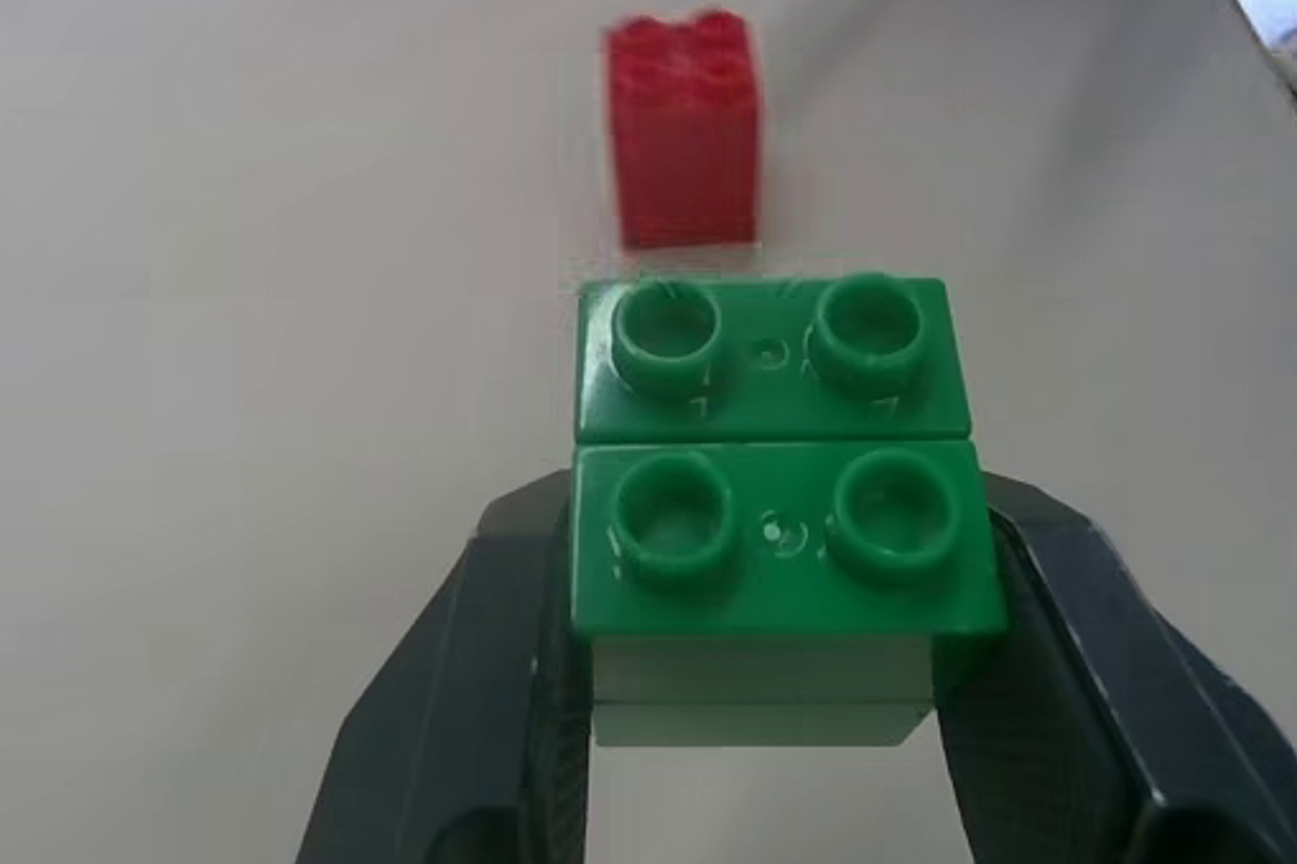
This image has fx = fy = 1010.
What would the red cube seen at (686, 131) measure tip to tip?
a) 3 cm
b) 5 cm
b

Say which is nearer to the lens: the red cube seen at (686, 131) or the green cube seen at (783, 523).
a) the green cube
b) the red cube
a

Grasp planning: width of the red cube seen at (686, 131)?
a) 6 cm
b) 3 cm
b

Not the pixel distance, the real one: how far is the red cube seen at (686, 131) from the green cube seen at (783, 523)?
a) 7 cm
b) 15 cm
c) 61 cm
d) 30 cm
b

